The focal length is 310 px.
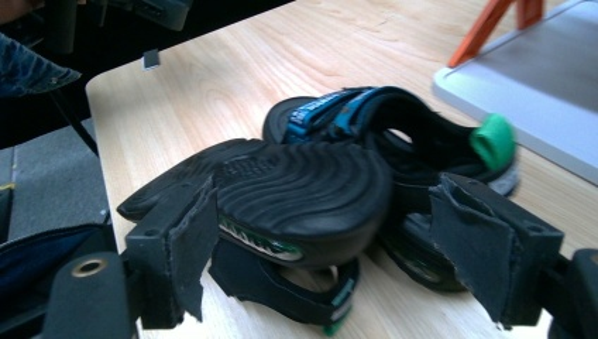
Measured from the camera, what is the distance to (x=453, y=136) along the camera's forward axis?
0.579ft

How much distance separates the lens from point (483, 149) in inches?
5.15

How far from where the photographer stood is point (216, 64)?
389 mm

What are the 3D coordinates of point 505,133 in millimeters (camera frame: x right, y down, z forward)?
(90, -15, 132)

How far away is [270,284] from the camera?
0.161 meters

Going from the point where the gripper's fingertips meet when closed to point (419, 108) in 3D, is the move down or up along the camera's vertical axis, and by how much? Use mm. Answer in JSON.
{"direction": "up", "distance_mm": 42}

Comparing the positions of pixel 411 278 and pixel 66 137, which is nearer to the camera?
pixel 411 278

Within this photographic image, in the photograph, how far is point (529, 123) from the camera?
0.246 metres

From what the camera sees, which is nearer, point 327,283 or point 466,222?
point 466,222

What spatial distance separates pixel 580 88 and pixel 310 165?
0.271 m

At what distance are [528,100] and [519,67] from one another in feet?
0.170

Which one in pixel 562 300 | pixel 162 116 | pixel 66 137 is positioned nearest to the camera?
pixel 562 300

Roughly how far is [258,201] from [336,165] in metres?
0.041

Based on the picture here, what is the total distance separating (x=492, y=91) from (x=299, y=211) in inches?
9.63

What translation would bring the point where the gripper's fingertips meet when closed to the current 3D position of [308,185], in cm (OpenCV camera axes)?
(-0.4, 0.1, 3.2)

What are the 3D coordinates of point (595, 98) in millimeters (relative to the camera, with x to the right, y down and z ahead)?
(248, -59, 255)

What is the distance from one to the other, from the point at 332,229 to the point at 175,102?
0.285m

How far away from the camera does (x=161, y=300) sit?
6.7cm

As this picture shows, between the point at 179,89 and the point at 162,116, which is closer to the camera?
the point at 162,116

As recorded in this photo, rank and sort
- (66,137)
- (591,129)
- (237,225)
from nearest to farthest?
(237,225) → (591,129) → (66,137)

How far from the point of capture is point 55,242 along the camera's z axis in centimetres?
29.3

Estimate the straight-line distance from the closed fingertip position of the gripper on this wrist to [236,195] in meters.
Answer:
0.055

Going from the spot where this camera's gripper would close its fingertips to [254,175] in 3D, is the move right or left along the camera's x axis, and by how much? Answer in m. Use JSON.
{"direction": "left", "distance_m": 0.031}

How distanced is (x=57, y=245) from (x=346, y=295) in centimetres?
29.0

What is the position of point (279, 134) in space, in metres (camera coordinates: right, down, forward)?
(-0.014, -0.026, 0.233)

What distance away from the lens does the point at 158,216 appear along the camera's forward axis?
0.236 ft

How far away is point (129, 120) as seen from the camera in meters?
0.333
